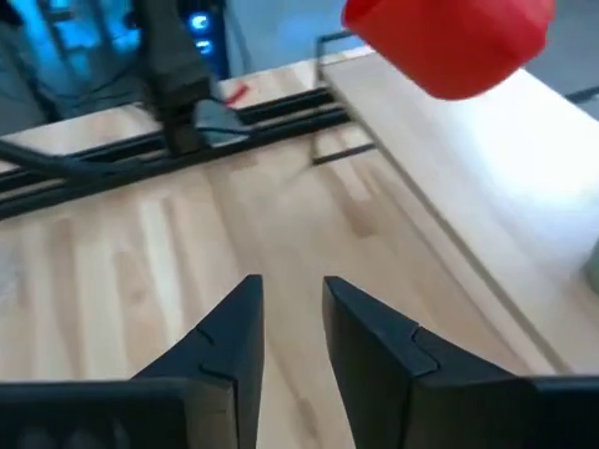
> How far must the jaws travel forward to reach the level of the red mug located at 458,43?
Something like 14.9 cm.
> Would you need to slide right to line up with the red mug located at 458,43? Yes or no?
yes
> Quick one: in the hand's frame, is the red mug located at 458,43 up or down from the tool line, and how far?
7.1 cm up.
